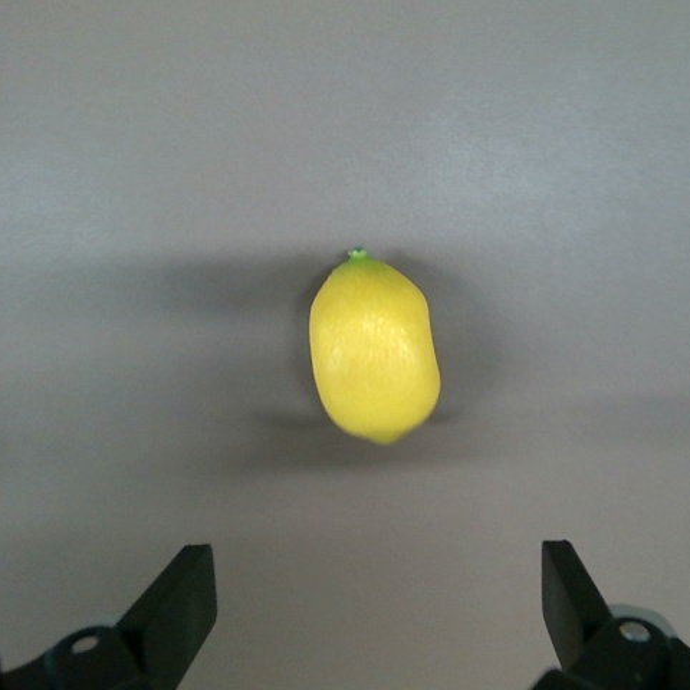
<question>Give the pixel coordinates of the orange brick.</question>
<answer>I can't find the orange brick in this picture.</answer>
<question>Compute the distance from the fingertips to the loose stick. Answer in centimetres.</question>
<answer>I can't find the loose stick in this picture.</answer>
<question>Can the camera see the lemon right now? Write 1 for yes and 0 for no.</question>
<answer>1</answer>
